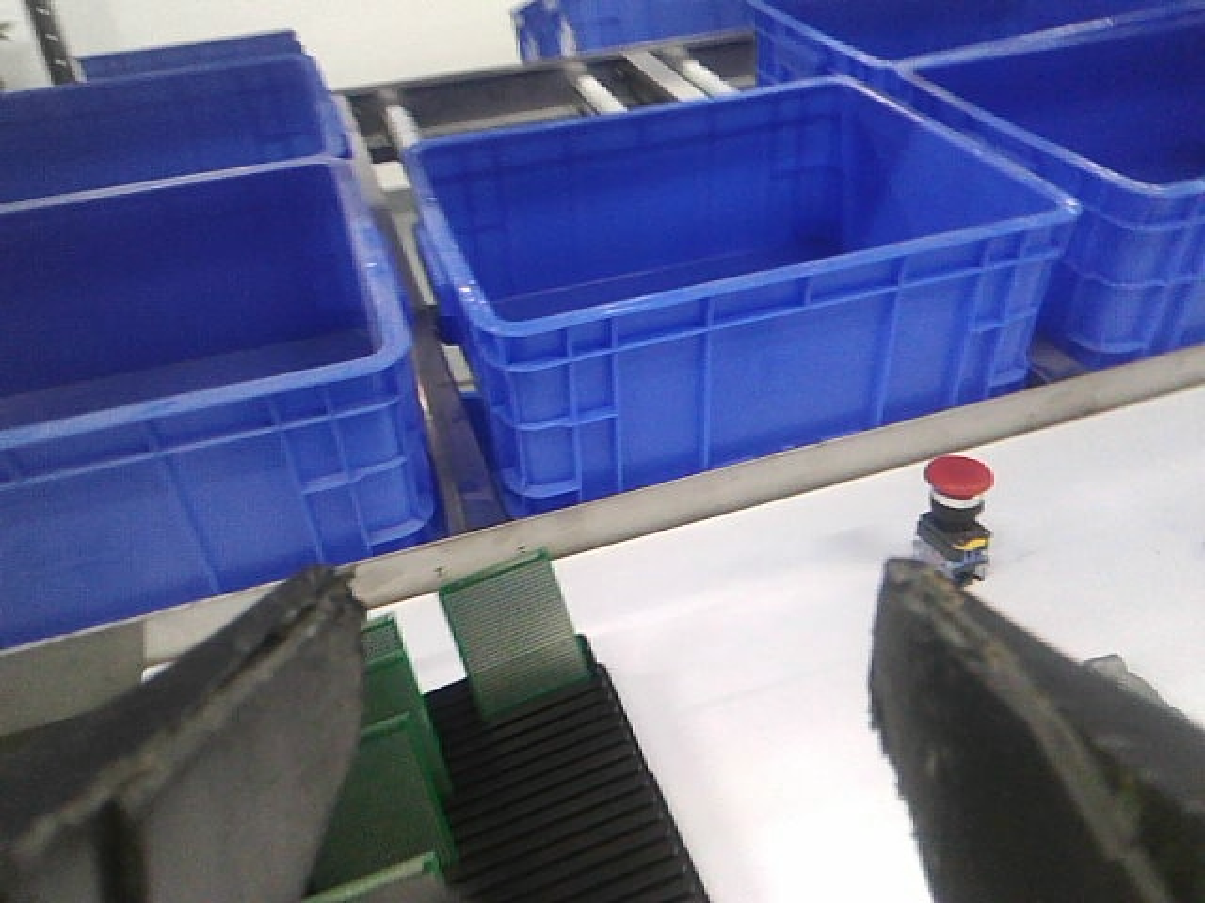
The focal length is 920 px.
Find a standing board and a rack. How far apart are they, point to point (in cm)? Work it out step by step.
Standing board: at (513, 631), depth ≈ 47.3 cm
Rack: at (565, 789), depth ≈ 43.1 cm
Gap across the image ≈ 6.9 cm
Depth gap = 47.3 − 43.1 = 4.2 cm
Distance = √(gap across the image² + depth gap²) = √(6.9² + 4.2²) = 8.1 cm
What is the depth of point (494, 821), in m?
0.423
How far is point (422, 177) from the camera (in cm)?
71.7
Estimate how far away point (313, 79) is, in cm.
95.3
